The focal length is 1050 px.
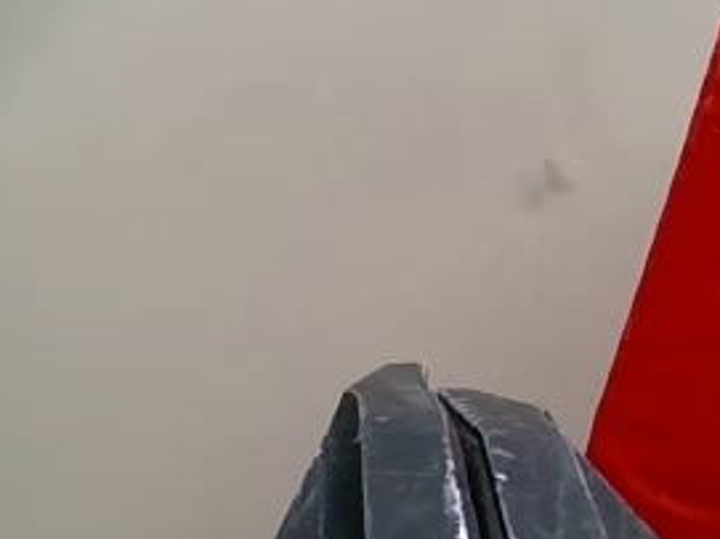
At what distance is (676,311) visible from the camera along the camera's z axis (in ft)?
0.34

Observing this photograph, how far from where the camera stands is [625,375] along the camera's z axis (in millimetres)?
101

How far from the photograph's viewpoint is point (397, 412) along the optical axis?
0.08 m

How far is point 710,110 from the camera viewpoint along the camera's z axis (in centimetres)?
12.1

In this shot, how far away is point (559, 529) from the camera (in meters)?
0.07

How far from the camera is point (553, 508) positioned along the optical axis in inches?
2.80
